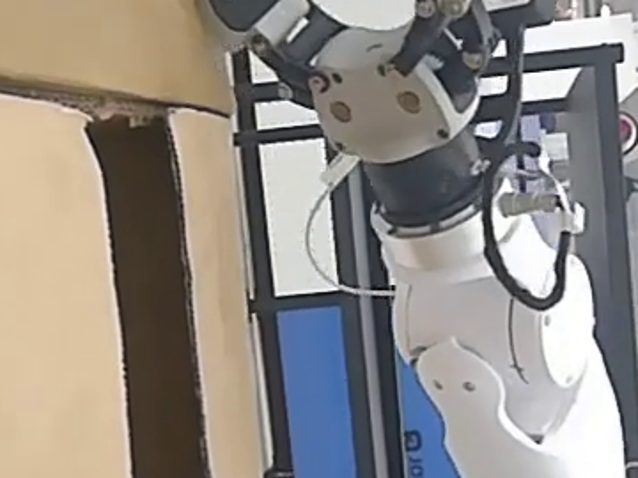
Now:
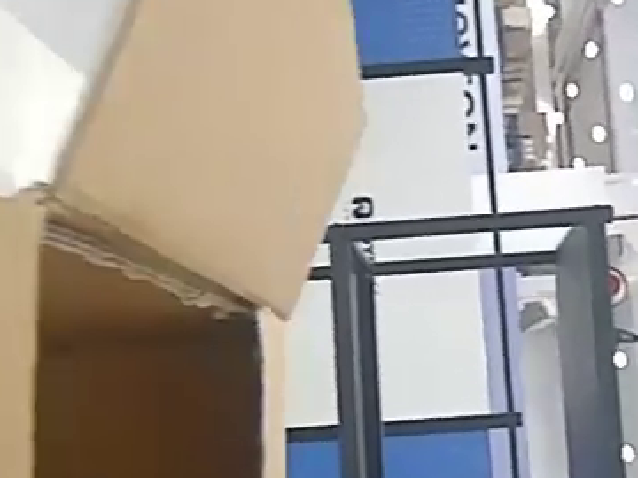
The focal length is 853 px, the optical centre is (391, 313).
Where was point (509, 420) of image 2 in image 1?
hidden
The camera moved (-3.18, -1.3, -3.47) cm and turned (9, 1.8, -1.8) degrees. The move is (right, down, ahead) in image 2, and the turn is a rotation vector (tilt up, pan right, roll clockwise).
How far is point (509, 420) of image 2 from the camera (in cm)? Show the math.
Match in image 1: hidden, so can't triangulate
Depth ≈ 319.4 cm
